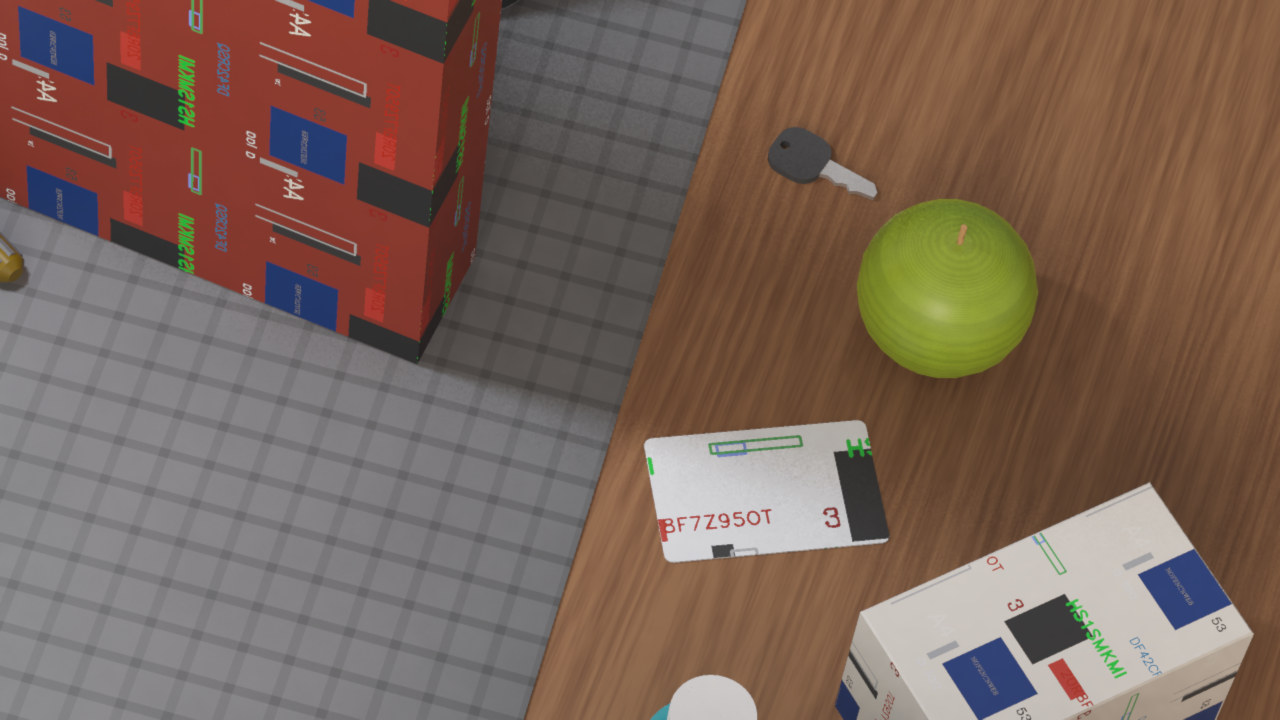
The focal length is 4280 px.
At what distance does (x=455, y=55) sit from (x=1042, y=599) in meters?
0.283

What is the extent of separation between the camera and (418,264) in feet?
5.161

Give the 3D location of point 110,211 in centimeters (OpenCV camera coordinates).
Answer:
(-20.2, -5.7, 162.9)

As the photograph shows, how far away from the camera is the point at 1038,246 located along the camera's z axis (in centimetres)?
168.7

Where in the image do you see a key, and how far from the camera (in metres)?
[813, 162], 1.695 metres

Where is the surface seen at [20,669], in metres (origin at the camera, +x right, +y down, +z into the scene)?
(-0.224, 0.112, 1.545)

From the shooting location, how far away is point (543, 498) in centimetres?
160.3

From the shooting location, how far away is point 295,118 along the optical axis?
152.9cm

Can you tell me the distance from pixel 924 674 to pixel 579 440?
19.0cm

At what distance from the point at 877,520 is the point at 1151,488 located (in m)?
0.117

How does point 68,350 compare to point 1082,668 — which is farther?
point 68,350

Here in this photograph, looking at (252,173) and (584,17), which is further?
(584,17)

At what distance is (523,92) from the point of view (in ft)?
5.587

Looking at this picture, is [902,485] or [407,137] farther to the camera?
[902,485]

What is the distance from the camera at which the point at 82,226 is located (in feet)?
5.399

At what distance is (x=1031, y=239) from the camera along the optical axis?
66.47 inches

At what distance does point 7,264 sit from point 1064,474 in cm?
41.0

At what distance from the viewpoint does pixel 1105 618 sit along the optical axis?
1515mm
